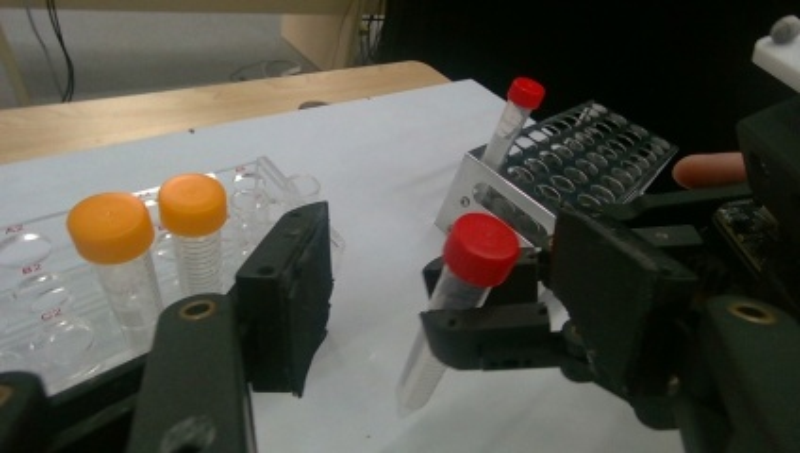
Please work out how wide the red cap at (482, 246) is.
The red cap at (482, 246): about 20 mm.
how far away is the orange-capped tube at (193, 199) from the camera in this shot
About 133 mm.
